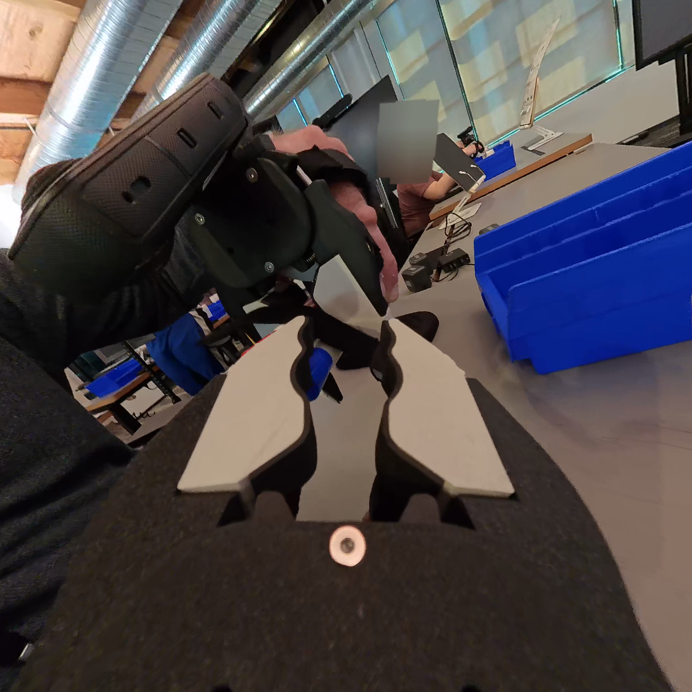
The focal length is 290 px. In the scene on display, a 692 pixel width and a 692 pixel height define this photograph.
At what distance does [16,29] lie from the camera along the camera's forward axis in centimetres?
236.4

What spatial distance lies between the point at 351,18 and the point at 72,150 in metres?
3.40

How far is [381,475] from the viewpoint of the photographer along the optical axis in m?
0.08

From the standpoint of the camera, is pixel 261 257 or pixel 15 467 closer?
pixel 261 257

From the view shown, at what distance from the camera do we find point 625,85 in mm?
3242

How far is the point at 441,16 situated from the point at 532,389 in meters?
5.23

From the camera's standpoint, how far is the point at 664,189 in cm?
33.2

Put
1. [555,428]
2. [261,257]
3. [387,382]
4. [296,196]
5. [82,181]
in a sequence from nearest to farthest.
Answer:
[82,181], [387,382], [296,196], [261,257], [555,428]

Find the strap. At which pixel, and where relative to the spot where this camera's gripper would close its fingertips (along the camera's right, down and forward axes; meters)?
(351,340), offset (0.003, 0.008, 0.022)

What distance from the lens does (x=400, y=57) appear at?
380.4 centimetres

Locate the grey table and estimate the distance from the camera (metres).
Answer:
[606,447], 0.200 metres

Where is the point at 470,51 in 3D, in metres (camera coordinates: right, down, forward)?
(1.526, -3.621, 3.568)

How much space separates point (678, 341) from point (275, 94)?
5.20m

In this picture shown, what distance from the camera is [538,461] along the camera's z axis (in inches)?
2.67

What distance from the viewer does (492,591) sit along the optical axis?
0.04 m

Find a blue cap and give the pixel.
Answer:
[318,371]

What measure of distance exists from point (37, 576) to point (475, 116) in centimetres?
525.7

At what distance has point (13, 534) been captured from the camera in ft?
0.77

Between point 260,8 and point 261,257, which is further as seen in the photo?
point 260,8

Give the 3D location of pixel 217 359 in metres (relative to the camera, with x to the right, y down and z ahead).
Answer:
(-0.793, 0.086, 1.791)
